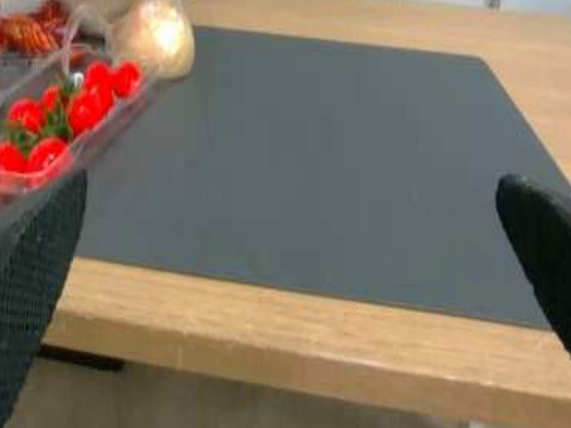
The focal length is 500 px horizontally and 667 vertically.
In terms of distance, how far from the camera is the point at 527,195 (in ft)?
0.37

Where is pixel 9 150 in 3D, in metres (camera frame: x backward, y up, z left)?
(-0.306, 0.030, 0.177)

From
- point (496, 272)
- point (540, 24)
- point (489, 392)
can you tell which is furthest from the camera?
point (540, 24)

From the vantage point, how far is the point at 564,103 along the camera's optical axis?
497mm

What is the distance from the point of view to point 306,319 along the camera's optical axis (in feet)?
0.85

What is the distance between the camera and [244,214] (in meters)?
0.32

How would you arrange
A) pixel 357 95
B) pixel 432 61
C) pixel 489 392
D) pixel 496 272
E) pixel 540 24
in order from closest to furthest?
pixel 489 392 < pixel 496 272 < pixel 357 95 < pixel 432 61 < pixel 540 24

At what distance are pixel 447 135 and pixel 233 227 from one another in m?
0.21

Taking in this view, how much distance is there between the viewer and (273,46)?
0.58 meters

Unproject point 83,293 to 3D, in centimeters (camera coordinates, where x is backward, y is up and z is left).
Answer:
(-25.9, -3.1, 10.7)

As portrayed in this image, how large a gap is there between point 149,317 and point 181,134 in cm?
17.0

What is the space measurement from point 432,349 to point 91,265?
0.18 m

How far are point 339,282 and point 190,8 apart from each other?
1.599 ft

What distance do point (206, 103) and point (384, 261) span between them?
8.57 inches

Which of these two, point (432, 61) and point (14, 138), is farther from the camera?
point (432, 61)

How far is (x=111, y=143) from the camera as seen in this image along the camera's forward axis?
372 millimetres

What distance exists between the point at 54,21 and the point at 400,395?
459 mm

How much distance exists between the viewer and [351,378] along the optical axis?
0.24 m

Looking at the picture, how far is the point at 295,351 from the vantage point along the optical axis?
0.24 metres

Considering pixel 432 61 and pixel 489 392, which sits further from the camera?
pixel 432 61

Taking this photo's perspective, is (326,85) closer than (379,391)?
No

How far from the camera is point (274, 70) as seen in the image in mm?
518

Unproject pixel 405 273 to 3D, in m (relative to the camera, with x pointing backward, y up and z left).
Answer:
(-0.290, -0.025, -0.066)
